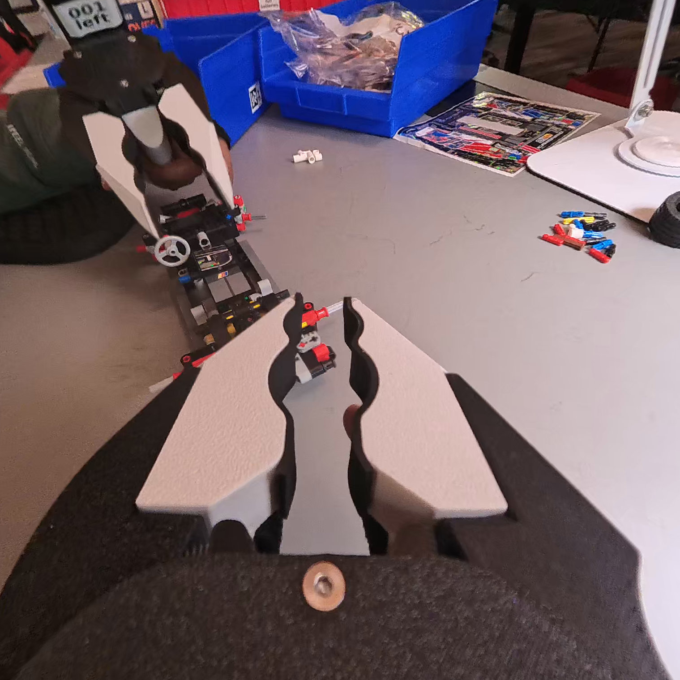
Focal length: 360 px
**Question:** Say whether the spot at (524, 210) is located less than 5 inches from the camera that shot this.
**Answer:** no

**Question:** Which one's nearer, the spot at (673, 447) or the spot at (587, 171)?
**Answer:** the spot at (673, 447)

**Question:** Give me the depth of the spot at (394, 400). Report lengths in inches. A rough figure will do.
**Answer:** approximately 3 inches

**Question:** Say the depth of the spot at (679, 64). Report lengths in inches. A rough figure will do.
**Answer:** approximately 82 inches

**Question:** Could you check which is nearer to the camera, the spot at (382, 472) or the spot at (364, 126)?
**Answer:** the spot at (382, 472)

